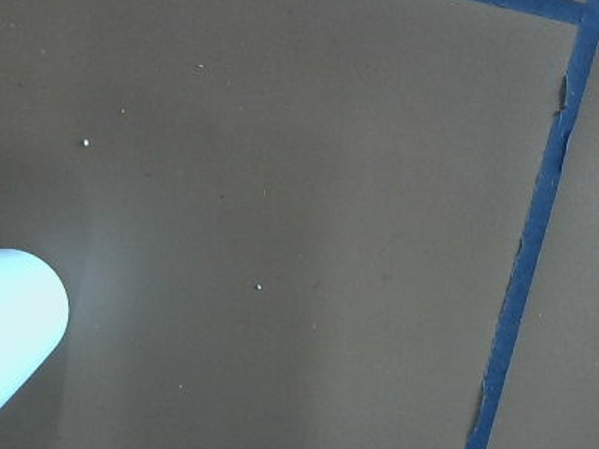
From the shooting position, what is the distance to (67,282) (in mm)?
343

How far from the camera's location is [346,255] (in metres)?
0.324

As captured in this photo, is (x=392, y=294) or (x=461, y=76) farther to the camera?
(x=392, y=294)

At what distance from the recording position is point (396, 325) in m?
0.327

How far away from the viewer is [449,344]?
0.325 meters

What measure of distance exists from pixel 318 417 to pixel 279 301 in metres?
0.060

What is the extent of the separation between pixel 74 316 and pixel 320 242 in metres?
0.125

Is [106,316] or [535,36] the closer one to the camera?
[535,36]

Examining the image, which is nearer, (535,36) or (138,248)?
(535,36)

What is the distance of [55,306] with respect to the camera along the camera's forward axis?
0.327 metres

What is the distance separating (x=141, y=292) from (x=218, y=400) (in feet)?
0.212

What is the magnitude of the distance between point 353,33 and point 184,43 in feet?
0.257

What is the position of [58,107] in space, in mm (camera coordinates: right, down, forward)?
(-113, -55, 330)

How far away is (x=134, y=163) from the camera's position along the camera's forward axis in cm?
33.0

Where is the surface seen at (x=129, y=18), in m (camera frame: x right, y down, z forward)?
(-0.078, -0.095, 0.319)

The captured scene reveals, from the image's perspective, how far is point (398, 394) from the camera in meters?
0.332

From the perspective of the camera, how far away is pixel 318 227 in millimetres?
324

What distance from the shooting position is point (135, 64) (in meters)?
0.322

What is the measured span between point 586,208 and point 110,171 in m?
0.223

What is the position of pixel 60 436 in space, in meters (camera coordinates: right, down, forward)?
(-0.117, 0.104, 0.357)

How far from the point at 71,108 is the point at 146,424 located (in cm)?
15.7
